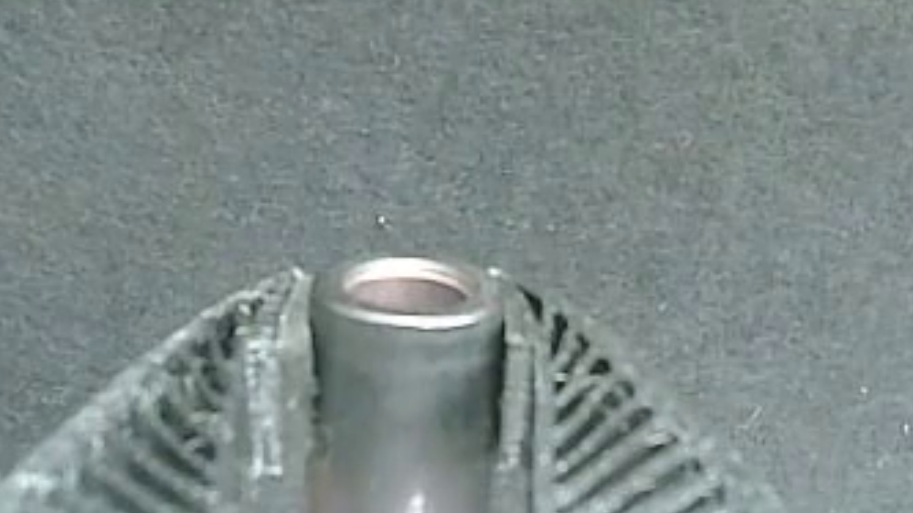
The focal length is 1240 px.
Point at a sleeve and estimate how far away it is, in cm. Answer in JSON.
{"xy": [401, 443], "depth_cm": 12.1}
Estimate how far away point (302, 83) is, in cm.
22.3
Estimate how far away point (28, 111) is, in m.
0.22
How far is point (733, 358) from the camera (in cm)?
23.3
